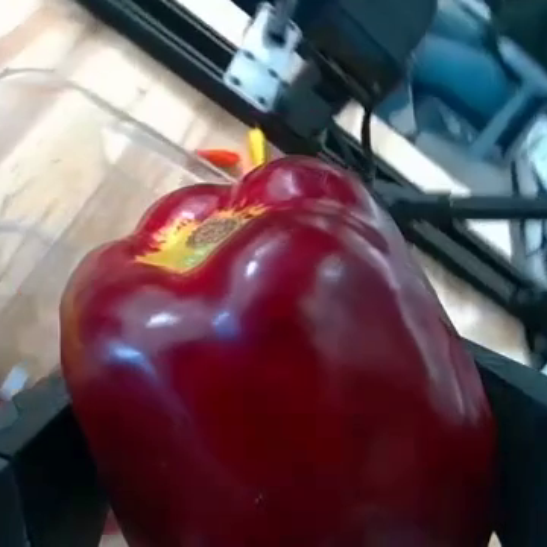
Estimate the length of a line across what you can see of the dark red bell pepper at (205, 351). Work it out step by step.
Real size: about 6.2 cm
Opposite edges: (61, 351), (465, 351)
Size in pixels = 465 - 61 = 404 px
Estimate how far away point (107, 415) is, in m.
0.068
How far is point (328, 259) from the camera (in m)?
0.065
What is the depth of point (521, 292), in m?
0.571
